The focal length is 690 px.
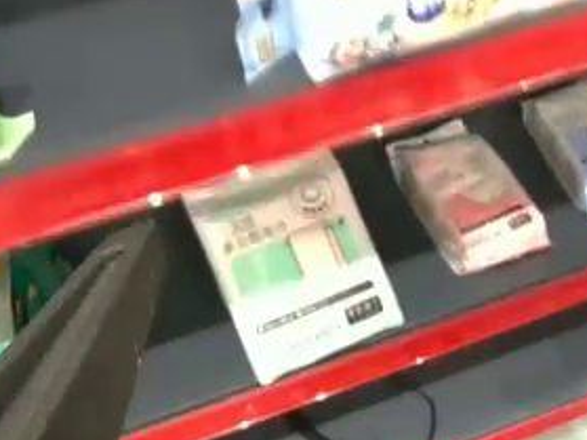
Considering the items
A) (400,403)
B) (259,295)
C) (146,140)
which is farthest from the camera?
(400,403)

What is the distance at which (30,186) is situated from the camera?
0.424 metres

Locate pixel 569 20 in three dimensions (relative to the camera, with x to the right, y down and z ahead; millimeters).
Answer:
(178, -129, 439)

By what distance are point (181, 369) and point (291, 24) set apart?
46.7cm

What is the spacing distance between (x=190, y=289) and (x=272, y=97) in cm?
43.5

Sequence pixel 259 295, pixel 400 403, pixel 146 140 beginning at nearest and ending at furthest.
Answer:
pixel 146 140 < pixel 259 295 < pixel 400 403

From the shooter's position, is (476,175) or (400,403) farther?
(400,403)

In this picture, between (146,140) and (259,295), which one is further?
(259,295)

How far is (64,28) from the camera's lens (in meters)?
0.501

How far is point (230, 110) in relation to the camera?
0.430m

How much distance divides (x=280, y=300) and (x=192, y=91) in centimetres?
33.4

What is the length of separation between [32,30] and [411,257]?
0.476 metres

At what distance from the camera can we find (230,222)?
0.743 metres

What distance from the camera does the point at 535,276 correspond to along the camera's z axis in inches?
30.60

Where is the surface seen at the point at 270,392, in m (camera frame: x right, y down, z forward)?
(-0.025, 0.188, 0.740)

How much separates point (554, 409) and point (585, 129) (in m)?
0.477

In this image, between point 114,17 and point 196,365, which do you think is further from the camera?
point 196,365

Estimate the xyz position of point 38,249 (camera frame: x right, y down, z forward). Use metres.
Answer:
(-0.252, 0.032, 0.725)

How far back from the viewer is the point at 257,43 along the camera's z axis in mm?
426

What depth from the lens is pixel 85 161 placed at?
1.394ft

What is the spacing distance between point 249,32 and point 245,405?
0.450 metres

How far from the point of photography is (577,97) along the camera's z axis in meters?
0.893

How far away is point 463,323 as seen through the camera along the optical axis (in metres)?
0.758
